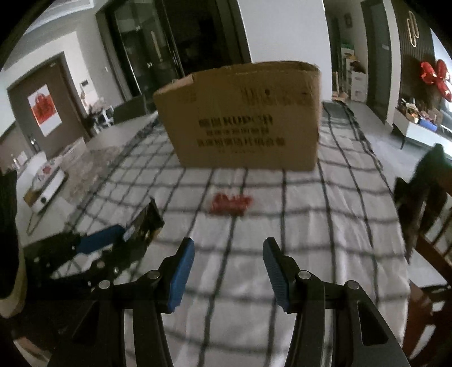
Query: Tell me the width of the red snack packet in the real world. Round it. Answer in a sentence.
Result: To grasp the red snack packet, the gripper must open about 2 cm.
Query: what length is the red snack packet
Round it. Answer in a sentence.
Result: Lengthwise, the red snack packet comes in at around 5 cm.
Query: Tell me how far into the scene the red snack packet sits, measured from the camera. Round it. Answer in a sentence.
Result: The distance between the camera and the red snack packet comes out to 21 cm.
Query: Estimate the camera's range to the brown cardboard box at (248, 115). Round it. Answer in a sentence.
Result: In camera coordinates, the brown cardboard box at (248, 115) has a depth of 20 cm.
